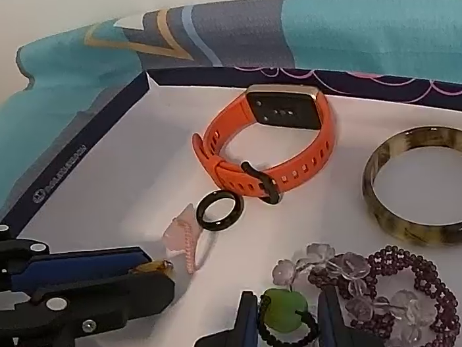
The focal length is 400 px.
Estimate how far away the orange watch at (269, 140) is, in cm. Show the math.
Physical span ~ 6.6 cm
Endpoints: (216, 184), (324, 96)
Span in pixels = sqrt((324 - 216)**2 + (184 - 96)**2) = 139 px
Depth = focal length * physical span / span in pixels = 400 * 6.6 / 139 = 19.0 cm
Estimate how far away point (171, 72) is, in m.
0.246
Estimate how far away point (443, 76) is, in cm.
21.7
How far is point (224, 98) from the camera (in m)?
0.234
